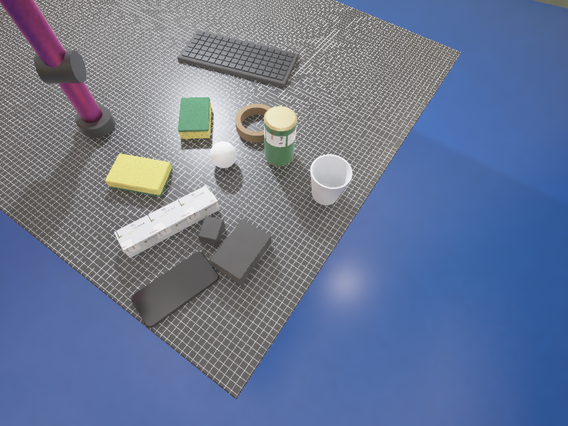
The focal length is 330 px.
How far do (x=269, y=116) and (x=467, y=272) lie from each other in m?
1.35

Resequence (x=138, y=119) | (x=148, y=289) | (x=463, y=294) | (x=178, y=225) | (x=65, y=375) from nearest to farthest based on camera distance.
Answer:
(x=148, y=289) → (x=178, y=225) → (x=138, y=119) → (x=65, y=375) → (x=463, y=294)

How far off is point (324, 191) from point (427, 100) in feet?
1.47

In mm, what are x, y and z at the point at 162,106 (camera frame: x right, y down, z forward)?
(-298, -263, 822)

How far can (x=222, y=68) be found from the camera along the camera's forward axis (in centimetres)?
87.7

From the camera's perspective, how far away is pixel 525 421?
4.190 feet

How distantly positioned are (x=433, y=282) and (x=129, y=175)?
1364 mm

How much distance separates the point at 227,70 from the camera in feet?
2.88

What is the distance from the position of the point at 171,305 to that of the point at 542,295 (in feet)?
5.49

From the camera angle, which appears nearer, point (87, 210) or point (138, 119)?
point (87, 210)

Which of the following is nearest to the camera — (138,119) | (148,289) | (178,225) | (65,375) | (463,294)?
(148,289)

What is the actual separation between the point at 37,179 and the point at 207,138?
14.41 inches

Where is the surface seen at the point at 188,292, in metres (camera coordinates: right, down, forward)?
(-0.171, 0.142, 0.599)

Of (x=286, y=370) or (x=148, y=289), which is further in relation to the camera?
(x=286, y=370)

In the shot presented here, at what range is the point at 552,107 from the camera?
2.10m

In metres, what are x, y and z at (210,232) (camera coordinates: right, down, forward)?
(-0.139, 0.037, 0.632)

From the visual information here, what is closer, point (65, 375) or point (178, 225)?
point (178, 225)

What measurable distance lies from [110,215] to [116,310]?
0.92 m

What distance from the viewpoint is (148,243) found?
62.9 centimetres

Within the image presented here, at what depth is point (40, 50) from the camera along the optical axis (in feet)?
1.91

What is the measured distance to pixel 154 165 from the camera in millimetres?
706

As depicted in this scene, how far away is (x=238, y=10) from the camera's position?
1.02 meters

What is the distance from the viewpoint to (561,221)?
1.71m
